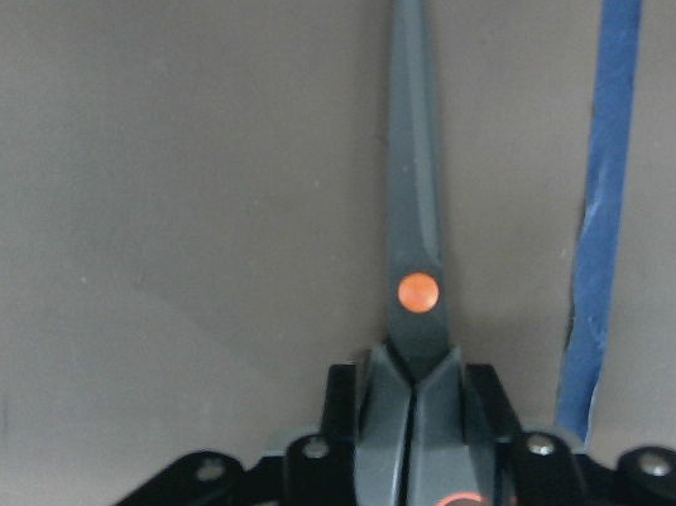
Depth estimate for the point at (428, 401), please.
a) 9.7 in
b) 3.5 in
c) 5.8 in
c)
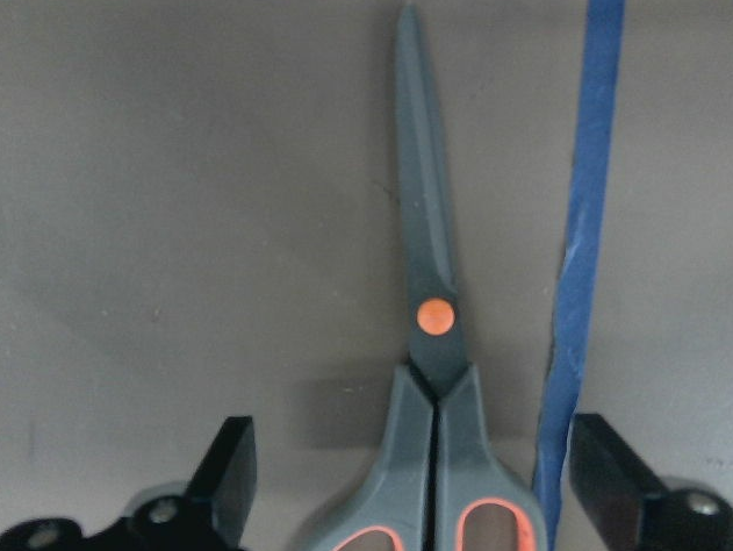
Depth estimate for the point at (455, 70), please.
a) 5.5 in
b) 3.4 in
a)
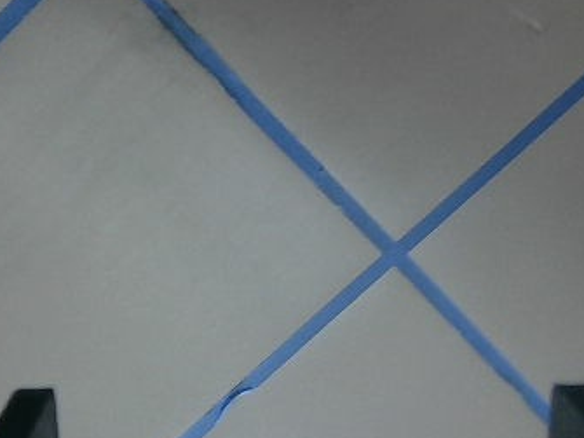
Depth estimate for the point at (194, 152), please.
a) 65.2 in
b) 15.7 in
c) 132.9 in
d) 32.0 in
b)
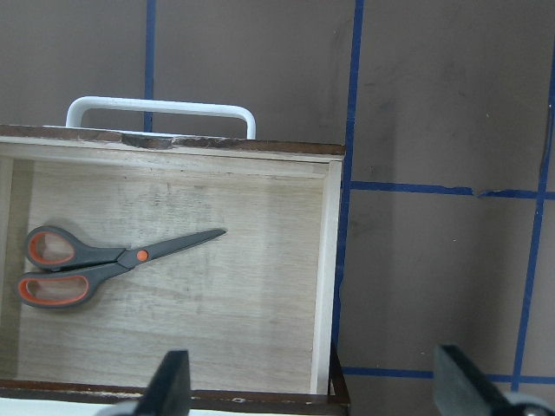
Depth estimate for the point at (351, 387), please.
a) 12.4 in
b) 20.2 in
b)
